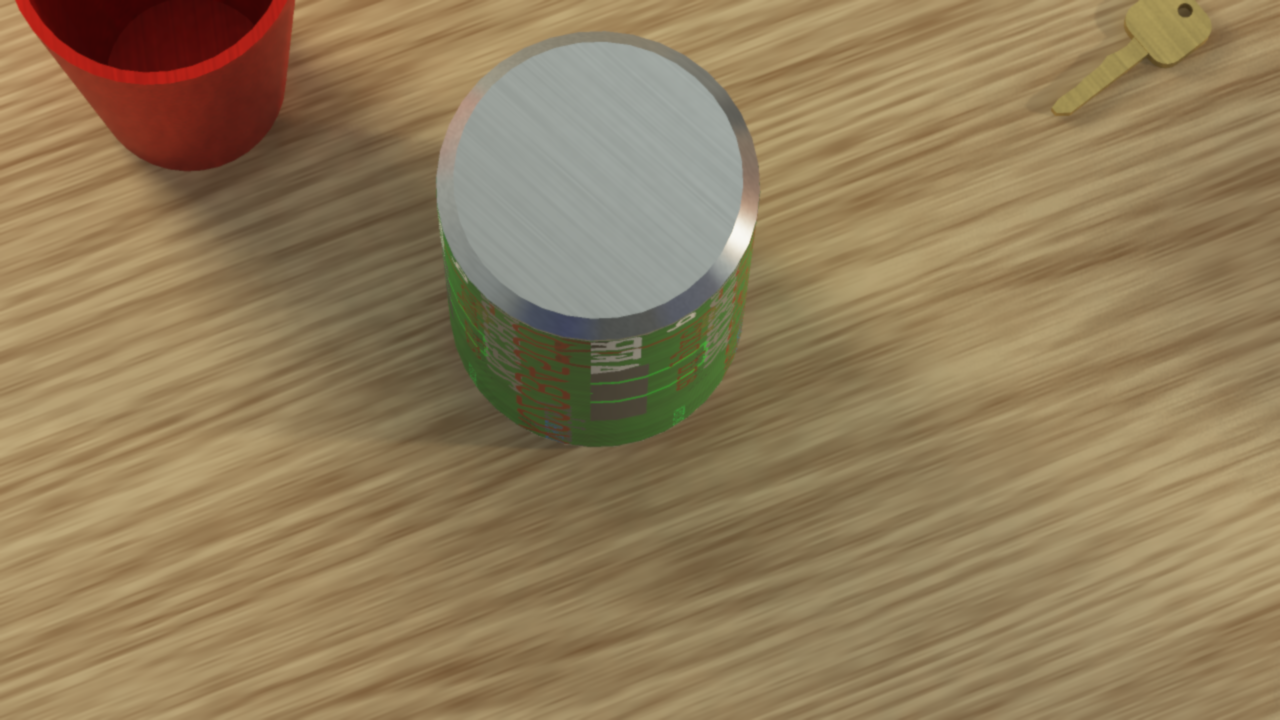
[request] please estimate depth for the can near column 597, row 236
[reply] Roughly 95.0 cm from the viewpoint.
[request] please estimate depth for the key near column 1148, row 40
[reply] Roughly 107.7 cm from the viewpoint.
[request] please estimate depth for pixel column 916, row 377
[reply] Roughly 105.6 cm from the viewpoint.
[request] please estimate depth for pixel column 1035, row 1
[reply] Roughly 108.3 cm from the viewpoint.
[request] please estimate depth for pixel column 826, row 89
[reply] Roughly 107.6 cm from the viewpoint.
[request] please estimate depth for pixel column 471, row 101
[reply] Roughly 96.0 cm from the viewpoint.
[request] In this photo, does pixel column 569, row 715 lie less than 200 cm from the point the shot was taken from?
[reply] Yes.
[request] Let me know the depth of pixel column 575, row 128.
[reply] It's 95.7 cm away.
